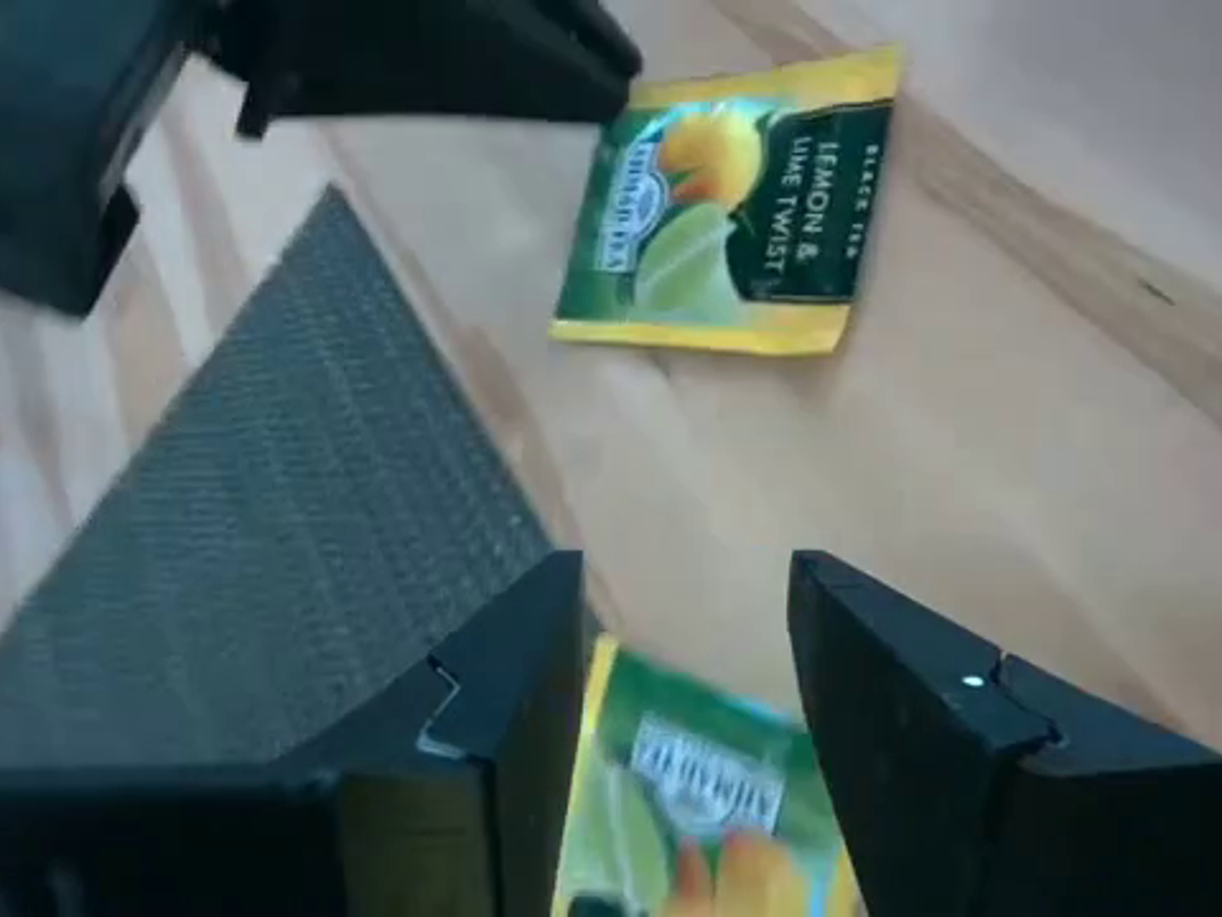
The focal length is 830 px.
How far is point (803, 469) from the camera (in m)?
0.164
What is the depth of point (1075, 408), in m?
0.139
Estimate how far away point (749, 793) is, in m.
0.151
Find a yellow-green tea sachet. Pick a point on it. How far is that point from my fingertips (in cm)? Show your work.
Where the fingertips would meet: at (705, 598), depth ≈ 10.9 cm
Yellow-green tea sachet: at (739, 156), depth ≈ 18.6 cm
Forward = object depth - fingertip depth = 18.6 - 10.9 = 7.7 cm
Right of the fingertips ≈ 1.5 cm
Down from the fingertips ≈ -8.6 cm
Total distance = √(forward² + right² + down²) = √(7.7² + 1.5² + (-8.6)²) = 11.6 cm
